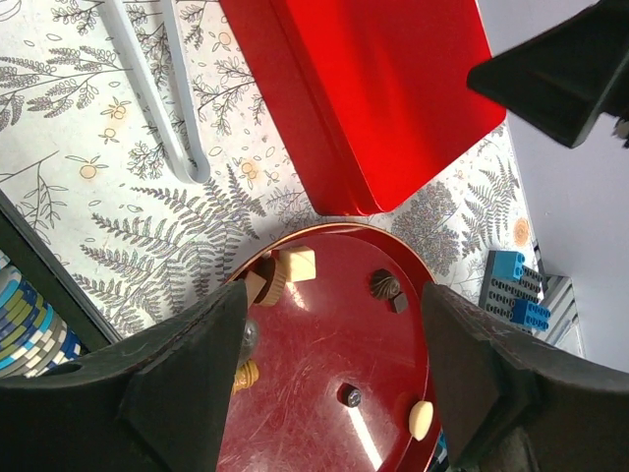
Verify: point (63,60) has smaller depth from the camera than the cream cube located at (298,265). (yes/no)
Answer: yes
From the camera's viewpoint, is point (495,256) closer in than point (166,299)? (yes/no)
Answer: no
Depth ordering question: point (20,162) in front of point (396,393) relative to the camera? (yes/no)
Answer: yes
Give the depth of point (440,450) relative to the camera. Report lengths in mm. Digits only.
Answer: 464
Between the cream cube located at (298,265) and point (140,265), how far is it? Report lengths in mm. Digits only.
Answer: 113
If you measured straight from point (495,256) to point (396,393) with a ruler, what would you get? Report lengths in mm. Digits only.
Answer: 215
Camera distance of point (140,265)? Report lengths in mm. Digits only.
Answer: 285
